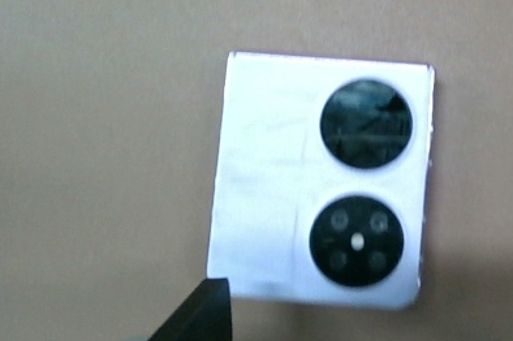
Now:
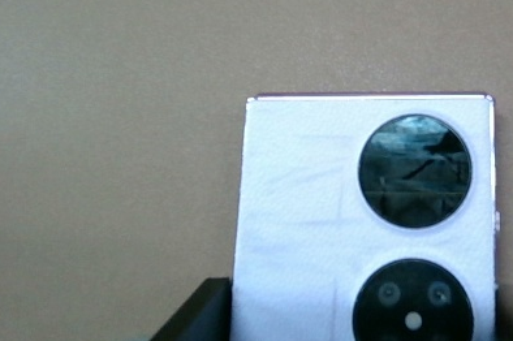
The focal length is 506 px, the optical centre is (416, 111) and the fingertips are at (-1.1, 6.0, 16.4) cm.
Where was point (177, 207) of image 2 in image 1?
[163, 143]
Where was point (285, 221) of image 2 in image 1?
[258, 159]
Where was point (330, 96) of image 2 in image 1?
[298, 59]
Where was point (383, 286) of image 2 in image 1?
[335, 214]
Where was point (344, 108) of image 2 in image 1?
[311, 70]
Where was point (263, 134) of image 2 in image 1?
[241, 87]
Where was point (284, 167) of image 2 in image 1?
[258, 115]
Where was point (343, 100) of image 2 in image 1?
[310, 64]
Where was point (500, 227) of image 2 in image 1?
[432, 171]
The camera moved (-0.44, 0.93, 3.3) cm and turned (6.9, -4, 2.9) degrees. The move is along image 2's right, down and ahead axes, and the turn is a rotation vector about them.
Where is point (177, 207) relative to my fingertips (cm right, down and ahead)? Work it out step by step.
Same point in image 1: (163, 143)
Lens distortion: small
With the camera's turn undone = (163, 143) rotated by (-6.9, 4, -2.9) degrees = (205, 215)
Disparity in x = 205 - 177 = 28 px
Pixels from centre = 205 - 416 = -211 px
Depth = (focal length * move right - pixels from centre * move ahead) / disparity = (506 * (-0.44) - (-211) * 3.3) / 28 = (-222.64 - (-696.3)) / 28 = 473.66 / 28 = 16.9 cm
Right of the camera = (x - centre x) * depth / focal length = (177 - 416) * 16.9 / 506 = -8.0 cm
Down from the camera = (y - centre y) * depth / focal length = (207 - 111) * 16.9 / 506 = 3.2 cm
Offset = (right, down, depth) - fingertips = (-8.0, 3.2, 16.9) - (-1.1, 6.0, 16.4) = (-6.9, -2.8, 0.5) cm
Between the fingers? no
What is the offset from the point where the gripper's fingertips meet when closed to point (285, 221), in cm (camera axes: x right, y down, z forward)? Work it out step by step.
Same point in image 1: (258, 159)
Lens distortion: small, but there's too little parallax to triangulate reliably
Depth: about 14.4 cm
Right of the camera = (x - centre x) * depth / focal length = (285 - 416) * 14.4 / 506 = -3.7 cm
Down from the camera = (y - centre y) * depth / focal length = (221 - 111) * 14.4 / 506 = 3.1 cm
Offset = (right, down, depth) - fingertips = (-3.7, 3.1, 14.4) - (-1.1, 6.0, 16.4) = (-2.6, -2.9, -2.0) cm
Between the fingers? no
